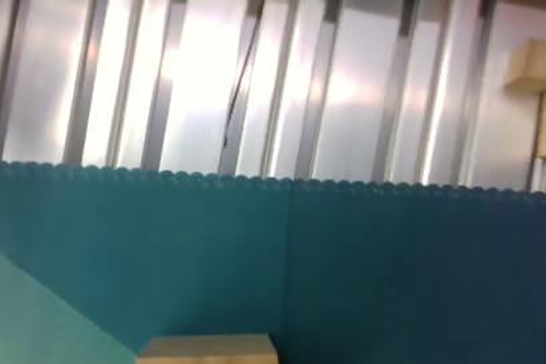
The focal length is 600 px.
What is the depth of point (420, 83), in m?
0.315
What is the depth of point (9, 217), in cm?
30.6
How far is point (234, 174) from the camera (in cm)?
31.1
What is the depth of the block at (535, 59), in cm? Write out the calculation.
True span ≈ 2.5 cm
Edges: (531, 91), (539, 40)
Apparent span = √((539 - 531)² + (91 - 40)²) = 52 px
Distance = focal length · true span / apparent span = 600 · 2.5 / 52 = 28.8 cm
